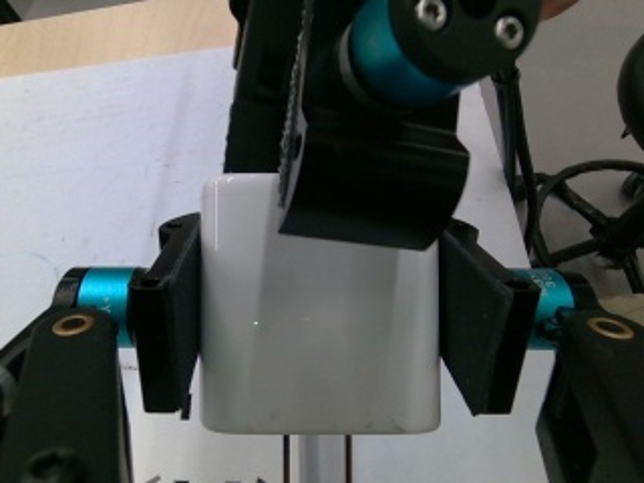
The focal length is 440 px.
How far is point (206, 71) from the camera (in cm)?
36.4
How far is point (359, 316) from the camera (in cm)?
7.5
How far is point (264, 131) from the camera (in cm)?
13.4
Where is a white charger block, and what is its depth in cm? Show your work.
Pixel: (323, 359)
Edge pixels: (202, 304), (435, 304)
Size in the image = 435 - 202 = 233 px
True size: about 4.1 cm
Depth = focal length * true size / size in the image = 440 * 4.1 / 233 = 7.7 cm
